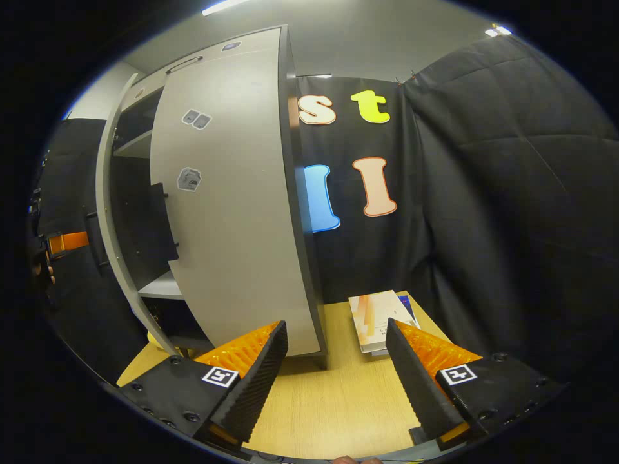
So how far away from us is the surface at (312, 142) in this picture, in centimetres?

84.8

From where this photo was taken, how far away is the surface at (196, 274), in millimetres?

347

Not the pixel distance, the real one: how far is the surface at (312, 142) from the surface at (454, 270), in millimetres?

915

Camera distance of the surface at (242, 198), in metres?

0.329

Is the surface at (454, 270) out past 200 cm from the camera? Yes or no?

No

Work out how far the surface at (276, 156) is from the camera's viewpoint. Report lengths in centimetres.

32.2

